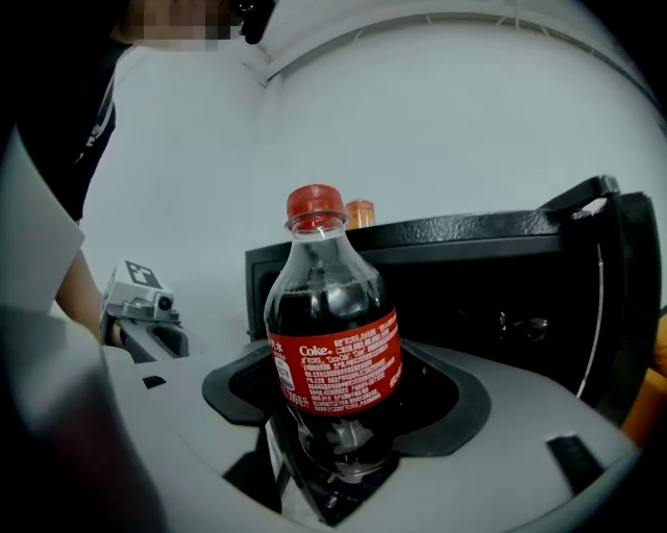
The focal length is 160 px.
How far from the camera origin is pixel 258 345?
74 mm

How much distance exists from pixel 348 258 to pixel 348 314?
0.087 feet

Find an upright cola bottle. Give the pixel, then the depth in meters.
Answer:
(336, 359), 0.053 meters

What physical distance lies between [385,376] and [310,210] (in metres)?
0.08

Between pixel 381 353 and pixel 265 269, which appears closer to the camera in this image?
pixel 381 353

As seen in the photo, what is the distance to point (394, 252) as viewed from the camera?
0.407 feet

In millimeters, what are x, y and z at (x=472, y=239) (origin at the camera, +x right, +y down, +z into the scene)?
(105, -19, 98)

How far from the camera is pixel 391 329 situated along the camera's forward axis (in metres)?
0.06

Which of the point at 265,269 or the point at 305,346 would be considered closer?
the point at 305,346

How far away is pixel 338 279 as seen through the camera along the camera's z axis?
6.4 cm

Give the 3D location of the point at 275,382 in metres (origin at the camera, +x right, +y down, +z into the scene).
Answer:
(-0.033, 0.064, 0.070)

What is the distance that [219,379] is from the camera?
4.2cm

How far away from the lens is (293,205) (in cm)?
7.6

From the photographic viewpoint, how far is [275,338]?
0.06m

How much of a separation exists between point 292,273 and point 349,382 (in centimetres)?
5.3

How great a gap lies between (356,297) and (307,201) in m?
0.05

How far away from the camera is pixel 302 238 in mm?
75
